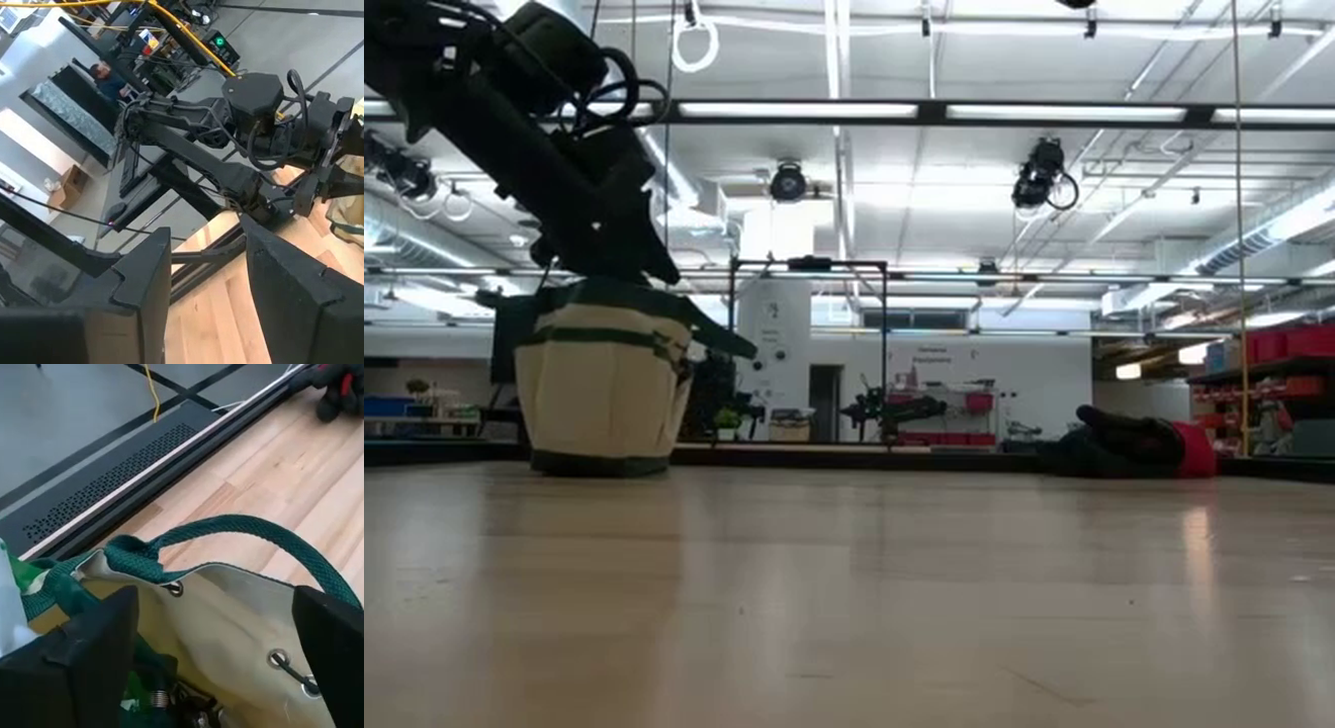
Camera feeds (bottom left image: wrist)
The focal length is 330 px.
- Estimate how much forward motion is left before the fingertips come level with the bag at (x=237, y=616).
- About 31mm.
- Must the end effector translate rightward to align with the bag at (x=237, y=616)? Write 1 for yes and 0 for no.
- 1
